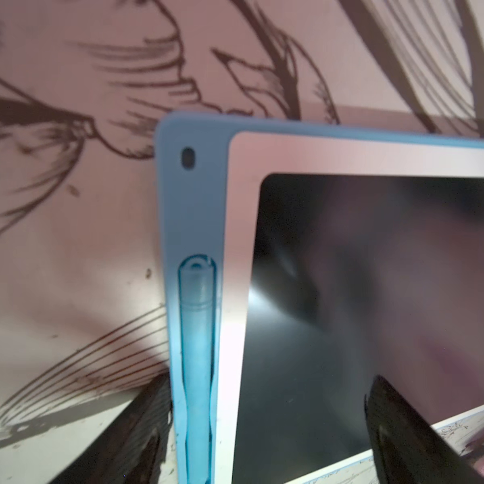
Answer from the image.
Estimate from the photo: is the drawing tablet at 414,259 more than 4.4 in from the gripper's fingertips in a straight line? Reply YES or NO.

NO

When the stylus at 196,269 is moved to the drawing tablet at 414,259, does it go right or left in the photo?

right

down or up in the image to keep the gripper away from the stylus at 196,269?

down

